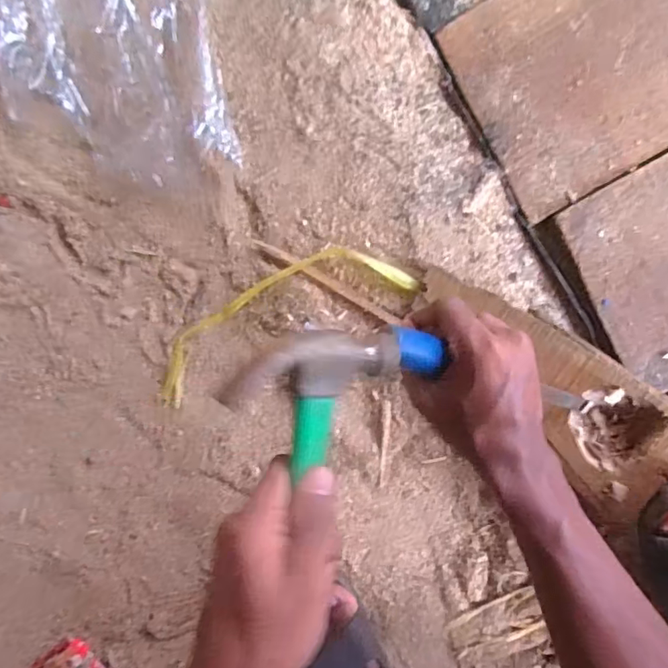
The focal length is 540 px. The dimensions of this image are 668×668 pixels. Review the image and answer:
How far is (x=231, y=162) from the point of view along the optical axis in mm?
532

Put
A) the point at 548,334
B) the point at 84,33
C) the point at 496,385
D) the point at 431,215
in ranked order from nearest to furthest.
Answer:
the point at 496,385, the point at 548,334, the point at 431,215, the point at 84,33

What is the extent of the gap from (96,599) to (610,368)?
563 millimetres

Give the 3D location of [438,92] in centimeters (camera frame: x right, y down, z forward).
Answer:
(9.6, -21.2, 49.4)

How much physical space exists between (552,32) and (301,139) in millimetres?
235

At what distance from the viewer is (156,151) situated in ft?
1.800

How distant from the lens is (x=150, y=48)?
21.42 inches

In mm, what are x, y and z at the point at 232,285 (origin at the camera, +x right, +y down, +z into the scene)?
(-96, -44, 543)

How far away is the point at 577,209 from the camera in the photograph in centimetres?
46.3

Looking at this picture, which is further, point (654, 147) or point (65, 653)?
point (65, 653)

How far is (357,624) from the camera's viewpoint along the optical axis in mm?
508

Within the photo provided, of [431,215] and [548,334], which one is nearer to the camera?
[548,334]

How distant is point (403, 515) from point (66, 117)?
19.91 inches

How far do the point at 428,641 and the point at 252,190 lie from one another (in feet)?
1.597

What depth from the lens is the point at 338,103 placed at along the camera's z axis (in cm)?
50.1

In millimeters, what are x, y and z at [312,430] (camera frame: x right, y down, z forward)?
(-10, 52, 283)

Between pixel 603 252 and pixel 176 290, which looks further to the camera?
pixel 176 290

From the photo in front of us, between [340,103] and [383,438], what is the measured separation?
0.311 m

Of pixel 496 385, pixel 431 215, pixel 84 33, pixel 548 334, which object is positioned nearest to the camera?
pixel 496 385

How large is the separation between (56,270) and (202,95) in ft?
0.754

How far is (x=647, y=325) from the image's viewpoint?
454mm

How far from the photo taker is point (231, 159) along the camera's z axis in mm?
531

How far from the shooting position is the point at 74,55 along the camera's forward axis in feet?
1.820
